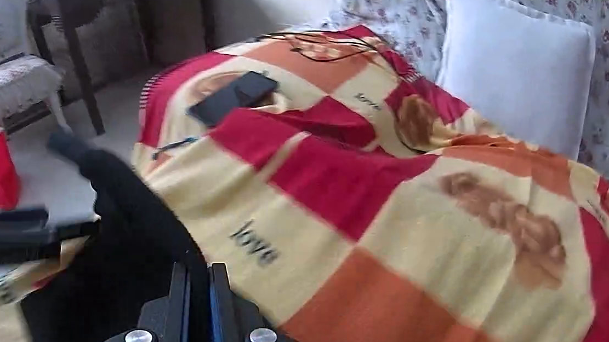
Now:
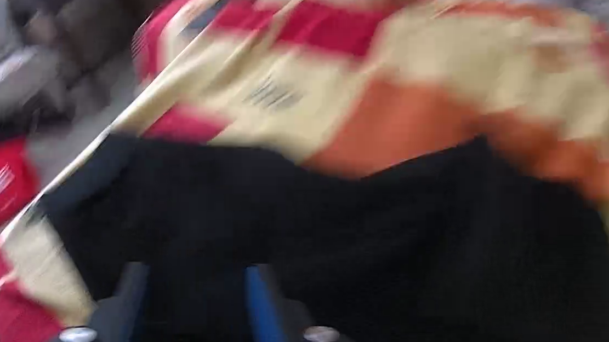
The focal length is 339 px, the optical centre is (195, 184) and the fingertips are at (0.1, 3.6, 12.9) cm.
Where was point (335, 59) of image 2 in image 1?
[325, 223]
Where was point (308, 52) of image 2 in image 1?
[298, 207]
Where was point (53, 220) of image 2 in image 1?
[25, 310]
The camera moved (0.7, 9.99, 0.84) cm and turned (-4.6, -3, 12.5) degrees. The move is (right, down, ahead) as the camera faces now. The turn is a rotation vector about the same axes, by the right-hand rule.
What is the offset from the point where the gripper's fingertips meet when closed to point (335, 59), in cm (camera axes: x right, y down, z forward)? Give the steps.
In image 1: (325, 223)
Lens distortion: too large to triangulate
Depth: about 27.6 cm
Right of the camera: about 12.8 cm
Down from the camera: about -11.5 cm
Offset = (right, down, depth) - fingertips = (12.8, -11.5, 27.6) - (0.1, 3.6, 12.9) = (12.7, -15.1, 14.7) cm
Is that point where the fingertips would close? no
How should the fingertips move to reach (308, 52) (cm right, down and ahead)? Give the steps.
In image 1: (298, 207)
Lens distortion: too large to triangulate
Depth: about 29.7 cm
Right of the camera: about 11.0 cm
Down from the camera: about -12.8 cm
Offset = (right, down, depth) - fingertips = (11.0, -12.8, 29.7) - (0.1, 3.6, 12.9) = (10.9, -16.4, 16.8) cm
Is that point where the fingertips would close? no
